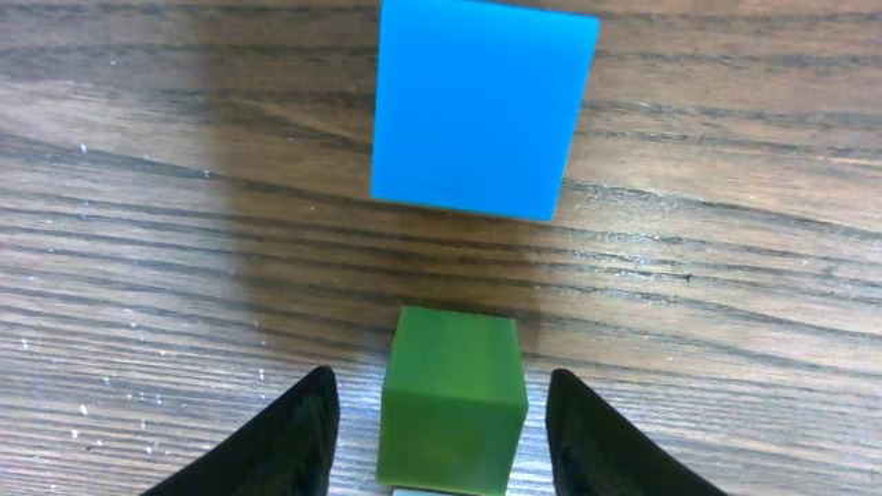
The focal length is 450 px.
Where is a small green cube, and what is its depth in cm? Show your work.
Location: (454, 397)
Edge pixels: (382, 394), (526, 410)
Apparent size = √((526 - 382)² + (410 - 394)²) = 145 px
Actual size ≈ 2.5 cm
Depth = focal length × actual size / apparent size = 450 × 2.5 / 145 = 7.8 cm
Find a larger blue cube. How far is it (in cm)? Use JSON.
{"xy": [483, 105], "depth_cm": 6.0}
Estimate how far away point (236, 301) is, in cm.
10.4
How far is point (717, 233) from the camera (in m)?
0.09
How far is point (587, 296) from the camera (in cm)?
9.9
